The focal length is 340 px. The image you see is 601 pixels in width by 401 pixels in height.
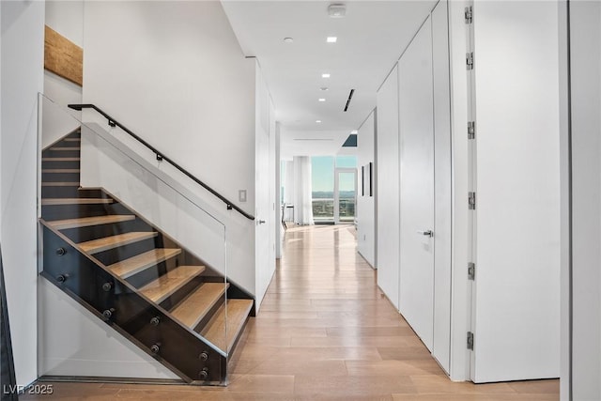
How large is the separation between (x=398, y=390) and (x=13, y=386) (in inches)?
89.2

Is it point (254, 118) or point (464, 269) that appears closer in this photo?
point (464, 269)

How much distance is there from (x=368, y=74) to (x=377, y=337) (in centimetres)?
300

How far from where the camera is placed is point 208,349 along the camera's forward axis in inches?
92.0

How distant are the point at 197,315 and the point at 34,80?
1939mm

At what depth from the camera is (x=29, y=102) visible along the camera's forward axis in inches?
86.4

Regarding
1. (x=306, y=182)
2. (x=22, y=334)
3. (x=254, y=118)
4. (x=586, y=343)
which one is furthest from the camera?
(x=306, y=182)

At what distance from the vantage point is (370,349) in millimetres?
2809

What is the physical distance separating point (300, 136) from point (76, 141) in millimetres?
6925

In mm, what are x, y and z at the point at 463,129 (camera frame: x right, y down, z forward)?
(1106, -484, 2281)

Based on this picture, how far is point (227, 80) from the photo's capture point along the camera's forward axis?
12.1 feet

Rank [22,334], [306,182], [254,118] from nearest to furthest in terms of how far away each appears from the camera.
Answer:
1. [22,334]
2. [254,118]
3. [306,182]

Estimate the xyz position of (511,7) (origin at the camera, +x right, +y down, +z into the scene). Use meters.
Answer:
(1.41, -1.29, 2.25)

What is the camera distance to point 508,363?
2.29 m

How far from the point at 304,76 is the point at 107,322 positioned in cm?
335

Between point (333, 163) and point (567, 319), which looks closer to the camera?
point (567, 319)

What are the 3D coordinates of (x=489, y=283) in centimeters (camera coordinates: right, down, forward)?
(128, 56, 227)

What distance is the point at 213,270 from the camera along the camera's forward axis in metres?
2.61

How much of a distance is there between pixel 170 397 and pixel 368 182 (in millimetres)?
5156

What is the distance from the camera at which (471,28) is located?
230cm

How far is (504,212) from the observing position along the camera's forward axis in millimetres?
2270

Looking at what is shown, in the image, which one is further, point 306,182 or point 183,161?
point 306,182

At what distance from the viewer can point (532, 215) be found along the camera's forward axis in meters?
2.28
